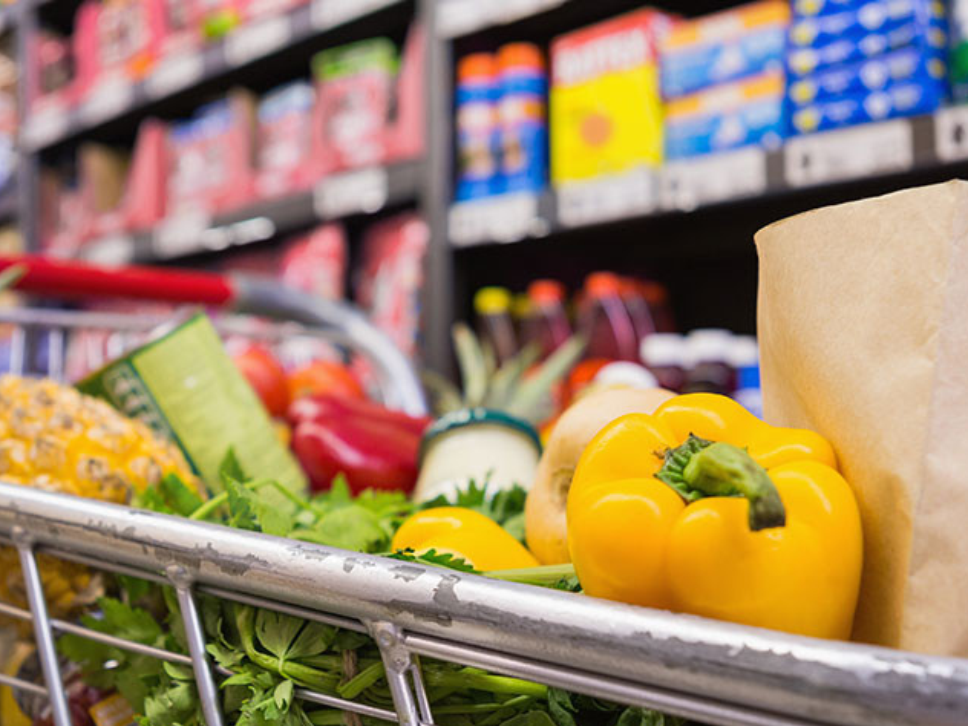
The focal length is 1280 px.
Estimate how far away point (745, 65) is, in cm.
95.8
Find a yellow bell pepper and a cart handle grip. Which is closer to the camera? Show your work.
Yellow bell pepper: pixel (717, 518), depth ≈ 38.4 cm
Cart handle grip: pixel (42, 279), depth ≈ 83.2 cm
Comparison: 38.4 < 83.2
Closer: yellow bell pepper
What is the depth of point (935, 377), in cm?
37.9
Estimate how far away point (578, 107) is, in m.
1.06
